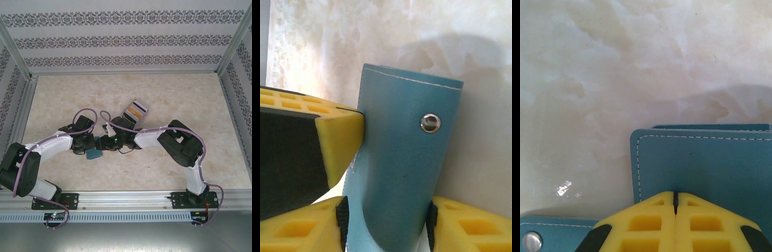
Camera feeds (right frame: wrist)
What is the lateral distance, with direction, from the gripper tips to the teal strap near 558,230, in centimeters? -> 5.7 centimeters to the left.
